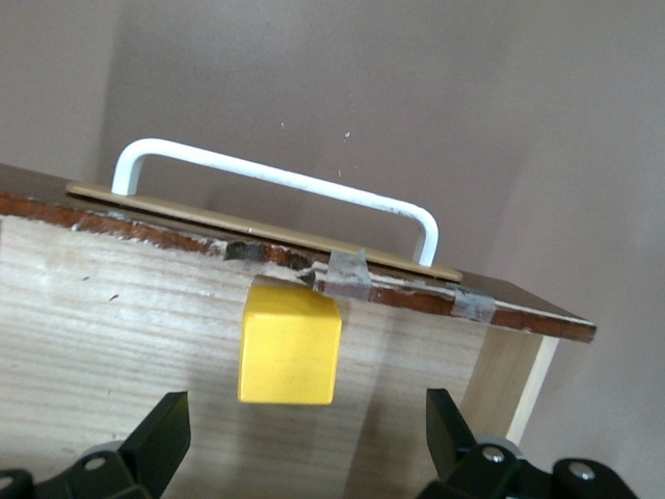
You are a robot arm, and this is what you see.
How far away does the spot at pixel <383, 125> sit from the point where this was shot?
340 mm

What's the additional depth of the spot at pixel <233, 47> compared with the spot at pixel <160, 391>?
66 mm

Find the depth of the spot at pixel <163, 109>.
318 mm

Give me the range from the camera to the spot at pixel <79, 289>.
227 mm

